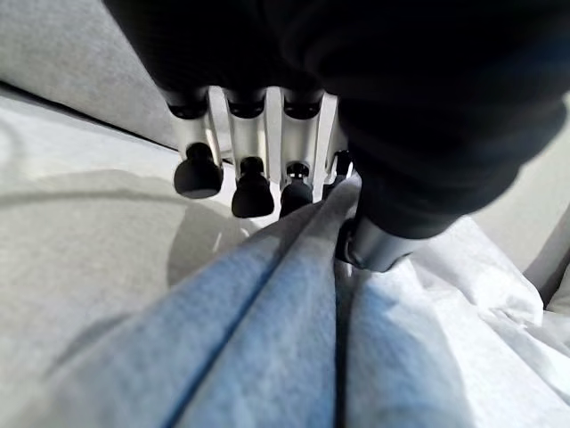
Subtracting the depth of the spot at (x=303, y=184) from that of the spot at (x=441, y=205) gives -7.5 cm.
